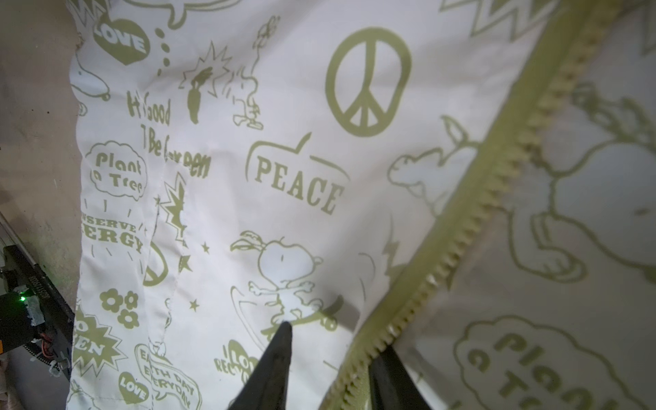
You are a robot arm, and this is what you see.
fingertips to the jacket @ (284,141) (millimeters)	77
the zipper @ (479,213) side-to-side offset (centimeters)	right by 4.5
